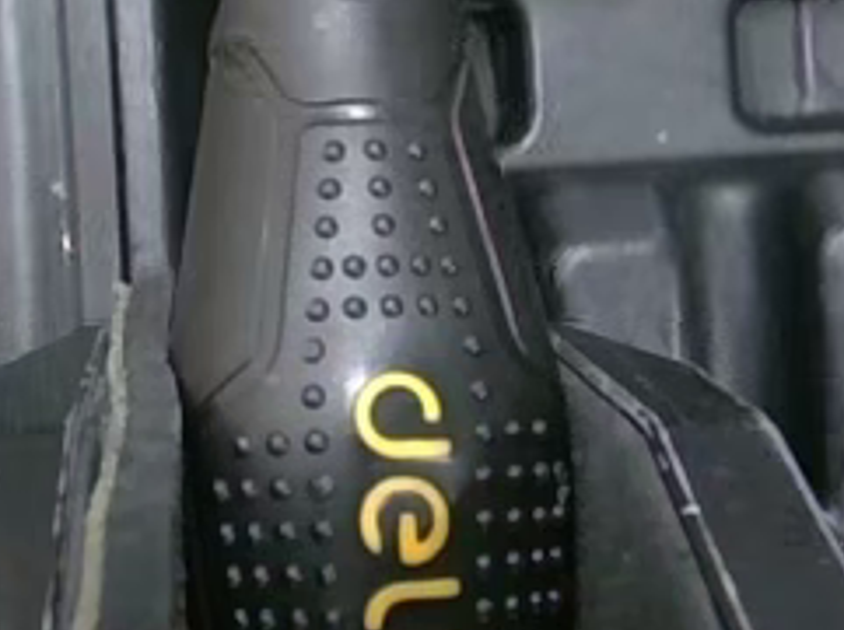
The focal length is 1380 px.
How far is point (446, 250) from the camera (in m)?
0.08
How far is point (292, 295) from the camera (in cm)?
7.8
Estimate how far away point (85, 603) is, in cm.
6.3
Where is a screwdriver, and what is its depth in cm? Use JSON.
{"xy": [362, 344], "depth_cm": 7.6}
